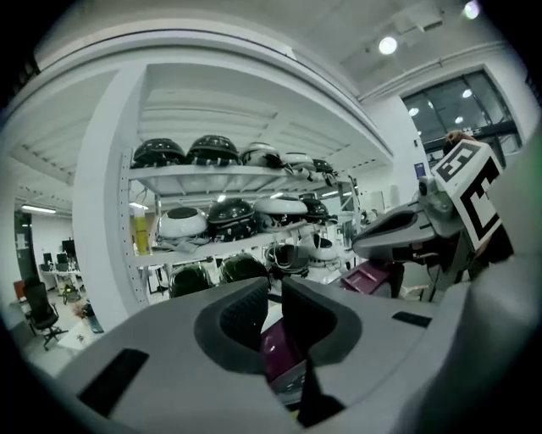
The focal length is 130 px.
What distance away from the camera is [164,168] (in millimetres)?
491

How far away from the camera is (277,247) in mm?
1070

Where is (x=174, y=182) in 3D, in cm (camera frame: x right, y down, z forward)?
(-61.9, -20.3, 67.8)

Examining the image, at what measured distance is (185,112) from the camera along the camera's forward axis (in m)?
1.081

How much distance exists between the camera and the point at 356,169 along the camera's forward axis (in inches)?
151.47

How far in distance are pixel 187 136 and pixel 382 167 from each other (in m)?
5.015

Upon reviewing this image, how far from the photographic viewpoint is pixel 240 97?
3.613ft

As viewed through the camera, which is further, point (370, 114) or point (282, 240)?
point (370, 114)

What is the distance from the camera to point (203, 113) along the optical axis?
1.185 m

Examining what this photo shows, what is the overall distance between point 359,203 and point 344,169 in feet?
11.680

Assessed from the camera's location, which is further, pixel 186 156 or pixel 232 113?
pixel 232 113

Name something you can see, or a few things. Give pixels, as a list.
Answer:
- purple lid [284, 352]

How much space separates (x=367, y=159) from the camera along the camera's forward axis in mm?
3235

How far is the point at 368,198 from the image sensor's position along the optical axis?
129.63 inches

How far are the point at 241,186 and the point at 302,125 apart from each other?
57.86 inches

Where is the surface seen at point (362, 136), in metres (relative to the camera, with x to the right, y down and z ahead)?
(1.438, -1.269, 1.616)

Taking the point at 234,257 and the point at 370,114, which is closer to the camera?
the point at 234,257

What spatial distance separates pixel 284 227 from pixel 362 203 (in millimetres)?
3803
